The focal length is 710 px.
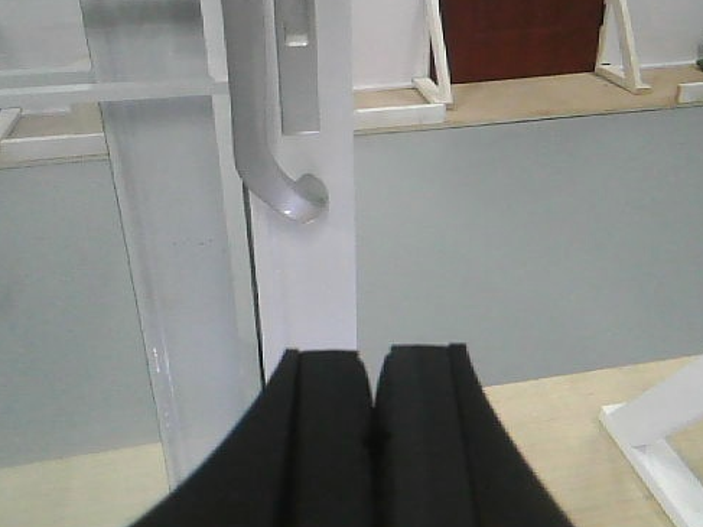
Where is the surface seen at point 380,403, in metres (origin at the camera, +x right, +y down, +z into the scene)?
(0.004, 0.019, 0.098)

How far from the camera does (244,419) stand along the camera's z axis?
0.324 feet

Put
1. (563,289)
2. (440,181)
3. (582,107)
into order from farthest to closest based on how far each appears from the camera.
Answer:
(582,107) > (440,181) > (563,289)

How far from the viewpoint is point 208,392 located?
1.954ft

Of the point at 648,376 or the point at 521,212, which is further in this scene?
the point at 521,212

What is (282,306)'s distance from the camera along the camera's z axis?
573mm

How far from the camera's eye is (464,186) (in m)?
2.274

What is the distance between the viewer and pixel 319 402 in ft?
0.329

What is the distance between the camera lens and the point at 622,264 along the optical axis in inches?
73.20

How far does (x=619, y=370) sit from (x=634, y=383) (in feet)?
0.144

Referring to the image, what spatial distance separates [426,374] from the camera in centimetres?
10.2

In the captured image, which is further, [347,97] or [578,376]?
[578,376]

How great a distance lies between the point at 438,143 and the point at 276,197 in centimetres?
219.7

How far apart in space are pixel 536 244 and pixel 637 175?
1.985 ft

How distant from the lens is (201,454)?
634 millimetres

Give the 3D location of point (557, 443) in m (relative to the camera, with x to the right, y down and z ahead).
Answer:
(0.372, 0.324, 1.306)

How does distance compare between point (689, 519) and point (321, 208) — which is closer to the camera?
point (321, 208)

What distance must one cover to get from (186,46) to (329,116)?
10.6 centimetres

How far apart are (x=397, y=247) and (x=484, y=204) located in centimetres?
37.3

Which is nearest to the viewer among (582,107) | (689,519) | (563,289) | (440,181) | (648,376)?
(689,519)

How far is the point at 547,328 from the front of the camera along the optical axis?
5.371 ft

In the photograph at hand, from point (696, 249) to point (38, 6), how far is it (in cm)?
186.9

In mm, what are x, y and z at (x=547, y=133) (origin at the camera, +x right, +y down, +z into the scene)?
(740, -488, 2646)
